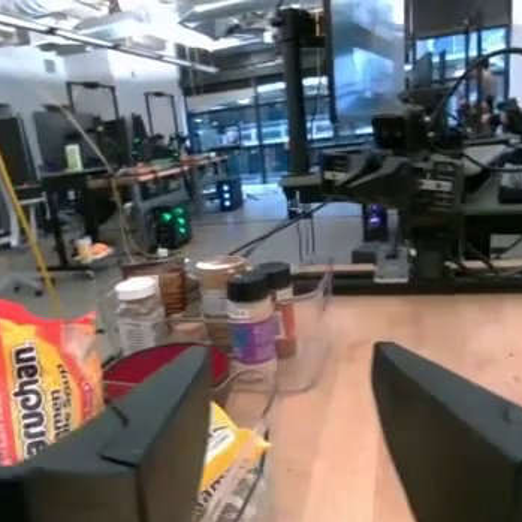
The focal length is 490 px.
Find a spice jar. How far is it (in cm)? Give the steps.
Pixel: (277, 269)
Endpoints: (272, 263), (294, 354)
Apparent size = √((294 − 272)² + (354 − 263)²) = 94 px
Actual size ≈ 10.4 cm
Depth = focal length × actual size ÷ apparent size = 490 × 10.4 ÷ 94 = 54.2 cm
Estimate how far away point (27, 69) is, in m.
5.227
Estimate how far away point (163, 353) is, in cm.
47.0
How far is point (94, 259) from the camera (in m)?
4.400
